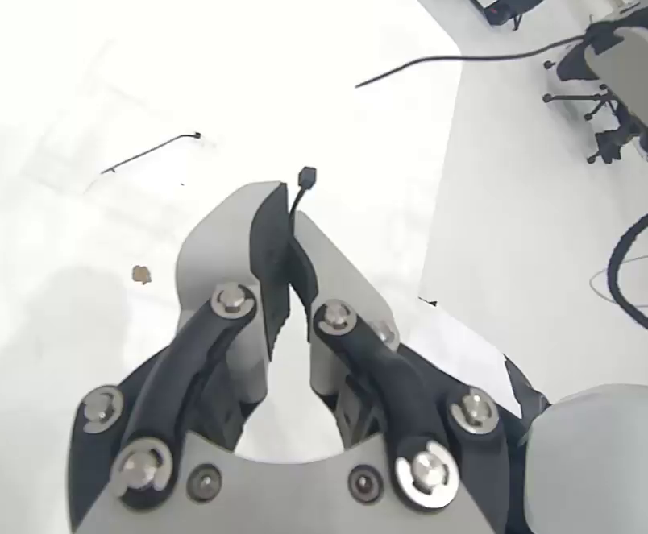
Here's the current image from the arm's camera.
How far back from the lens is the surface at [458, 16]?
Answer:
About 208cm
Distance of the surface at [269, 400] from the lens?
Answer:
About 29cm
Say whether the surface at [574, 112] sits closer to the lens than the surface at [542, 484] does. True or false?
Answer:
False
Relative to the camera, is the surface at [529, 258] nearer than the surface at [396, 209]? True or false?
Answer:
False
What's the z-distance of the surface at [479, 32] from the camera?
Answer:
About 219cm
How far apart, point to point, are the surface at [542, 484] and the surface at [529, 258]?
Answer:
About 168cm
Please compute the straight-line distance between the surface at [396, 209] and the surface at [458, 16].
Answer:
About 226cm
